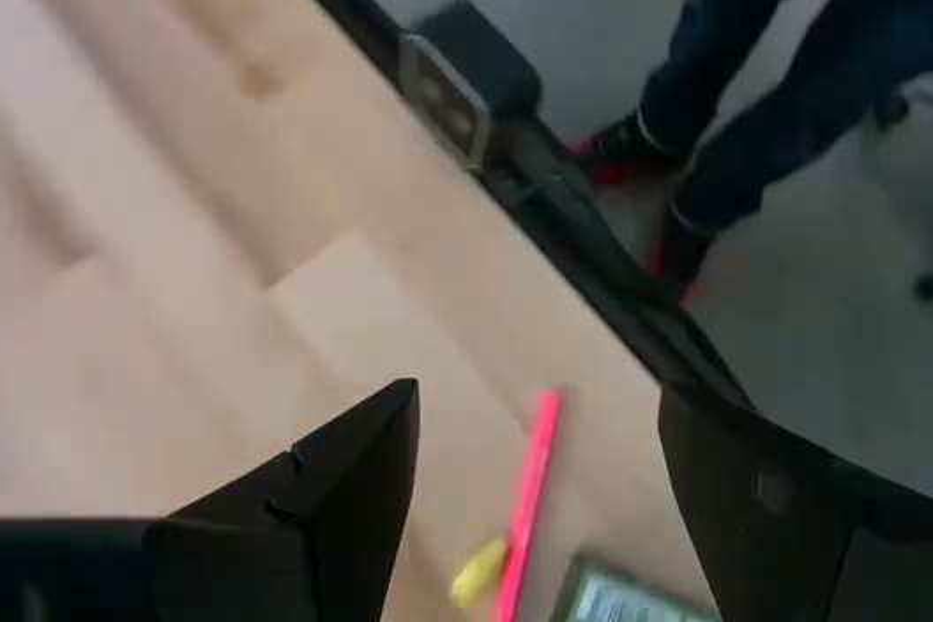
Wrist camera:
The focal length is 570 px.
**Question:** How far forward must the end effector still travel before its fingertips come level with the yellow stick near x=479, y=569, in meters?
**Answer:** That'd be 0.066 m.

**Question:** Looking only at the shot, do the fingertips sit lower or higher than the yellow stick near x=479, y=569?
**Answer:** The fingertips are higher in the shot.

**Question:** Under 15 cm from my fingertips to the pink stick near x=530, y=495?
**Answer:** yep

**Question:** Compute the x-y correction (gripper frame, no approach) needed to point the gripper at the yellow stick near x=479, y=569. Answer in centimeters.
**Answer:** You'd move 1.7 cm to the left and 10.5 cm down.

